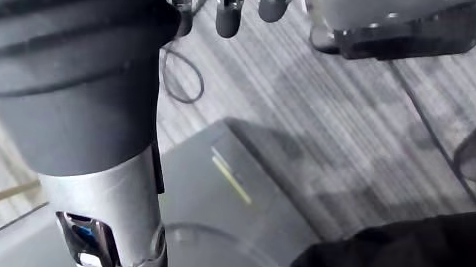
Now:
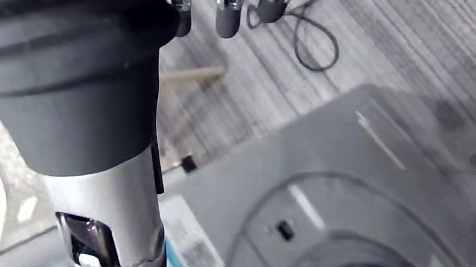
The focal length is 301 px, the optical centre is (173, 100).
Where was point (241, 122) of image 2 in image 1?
hidden
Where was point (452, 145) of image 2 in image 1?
[295, 172]
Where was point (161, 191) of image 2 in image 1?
on the gripper
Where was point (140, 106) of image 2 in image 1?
on the gripper
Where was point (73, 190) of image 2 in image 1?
on the gripper
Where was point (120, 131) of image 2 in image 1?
on the gripper
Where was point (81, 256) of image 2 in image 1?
on the gripper
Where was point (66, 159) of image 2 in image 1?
on the gripper
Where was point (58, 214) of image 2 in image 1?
on the gripper
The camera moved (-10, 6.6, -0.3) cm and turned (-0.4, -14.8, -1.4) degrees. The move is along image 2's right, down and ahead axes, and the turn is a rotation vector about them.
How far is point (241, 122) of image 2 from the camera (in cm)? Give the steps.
In image 1: hidden, so can't triangulate
Depth by eye ≈ 78.1 cm
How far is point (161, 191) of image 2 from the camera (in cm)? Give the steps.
In image 1: it moves with the camera, so can't triangulate
Depth by eye ≈ 9.4 cm
